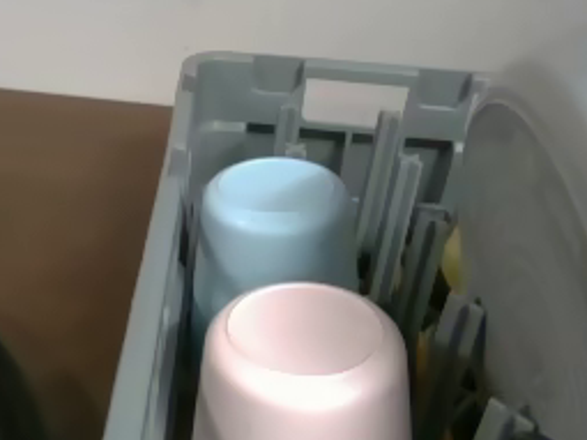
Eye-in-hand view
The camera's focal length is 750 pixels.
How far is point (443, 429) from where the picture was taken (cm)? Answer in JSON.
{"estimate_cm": 29.7}
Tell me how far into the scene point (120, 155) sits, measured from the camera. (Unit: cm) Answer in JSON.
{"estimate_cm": 53.6}
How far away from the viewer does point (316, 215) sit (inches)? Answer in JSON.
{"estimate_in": 11.2}
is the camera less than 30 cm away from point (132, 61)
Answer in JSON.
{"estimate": false}
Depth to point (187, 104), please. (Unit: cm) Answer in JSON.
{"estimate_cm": 37.2}
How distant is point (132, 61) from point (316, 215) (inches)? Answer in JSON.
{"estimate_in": 14.5}
